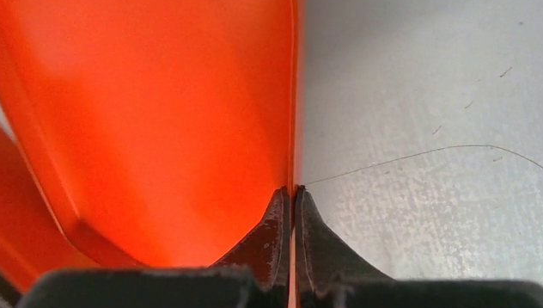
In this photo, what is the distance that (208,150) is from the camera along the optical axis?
19.8 centimetres

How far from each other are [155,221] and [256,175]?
3.93 inches

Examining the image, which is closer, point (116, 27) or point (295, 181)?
point (295, 181)

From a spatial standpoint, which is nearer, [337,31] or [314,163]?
[337,31]

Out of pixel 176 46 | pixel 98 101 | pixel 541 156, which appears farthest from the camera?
pixel 98 101

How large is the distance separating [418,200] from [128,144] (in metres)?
0.167

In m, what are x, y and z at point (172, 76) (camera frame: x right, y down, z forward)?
(-0.049, -0.038, 0.187)

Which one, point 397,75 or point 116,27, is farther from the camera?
point 116,27

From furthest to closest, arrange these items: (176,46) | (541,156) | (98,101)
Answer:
(98,101) → (176,46) → (541,156)

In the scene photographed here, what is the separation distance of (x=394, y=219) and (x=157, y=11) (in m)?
0.154

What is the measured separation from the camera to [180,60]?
17.9cm

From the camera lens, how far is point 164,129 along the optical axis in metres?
0.207

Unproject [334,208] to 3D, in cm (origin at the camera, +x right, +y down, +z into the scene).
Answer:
(3.5, 3.0, 20.2)

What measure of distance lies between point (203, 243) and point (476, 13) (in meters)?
0.191

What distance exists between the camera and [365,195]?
0.190 metres

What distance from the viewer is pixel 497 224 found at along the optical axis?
0.555 feet

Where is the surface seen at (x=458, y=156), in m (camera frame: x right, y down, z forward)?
(0.083, 0.001, 0.158)

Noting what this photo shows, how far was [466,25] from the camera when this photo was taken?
130mm

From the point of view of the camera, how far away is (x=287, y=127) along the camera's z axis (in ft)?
0.548

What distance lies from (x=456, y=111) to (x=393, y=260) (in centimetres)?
9.8

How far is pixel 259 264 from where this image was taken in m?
0.078

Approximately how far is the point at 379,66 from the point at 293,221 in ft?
0.258

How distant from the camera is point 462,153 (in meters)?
0.157
